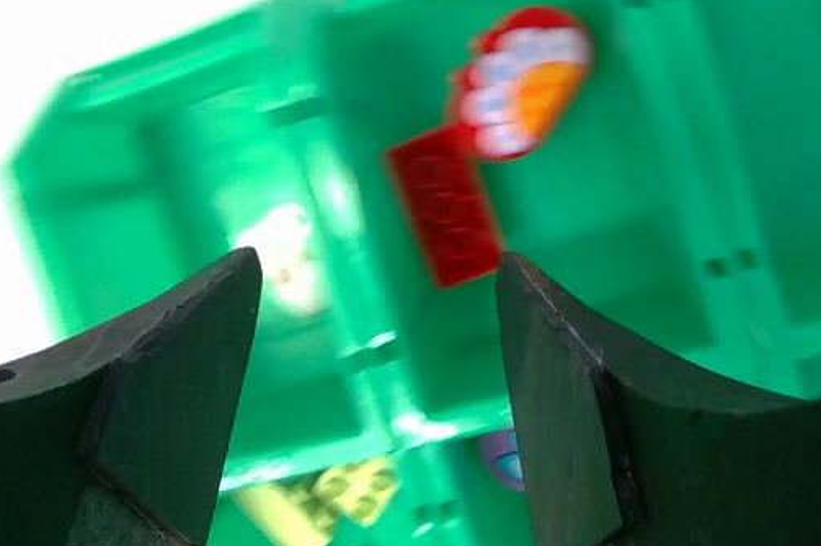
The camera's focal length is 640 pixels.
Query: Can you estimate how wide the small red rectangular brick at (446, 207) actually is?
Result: 32 mm.
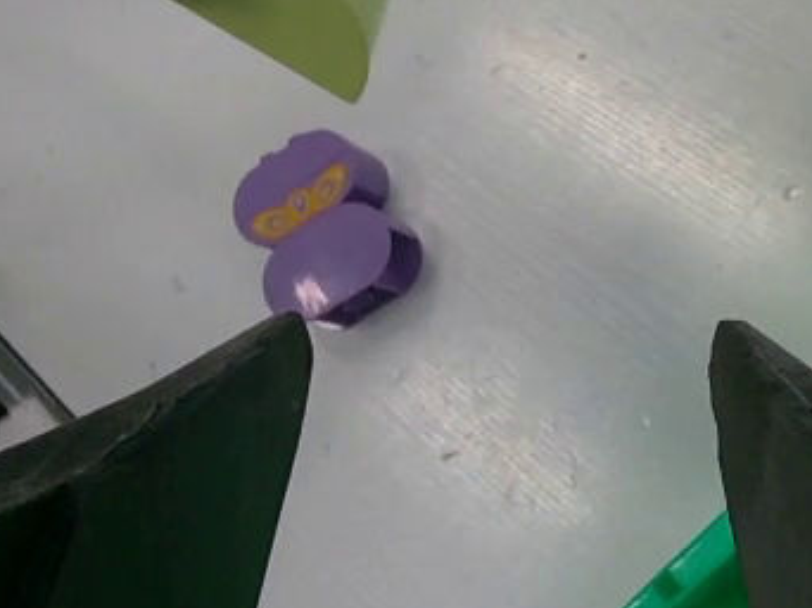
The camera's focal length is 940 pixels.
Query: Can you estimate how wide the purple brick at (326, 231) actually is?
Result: 47 mm.
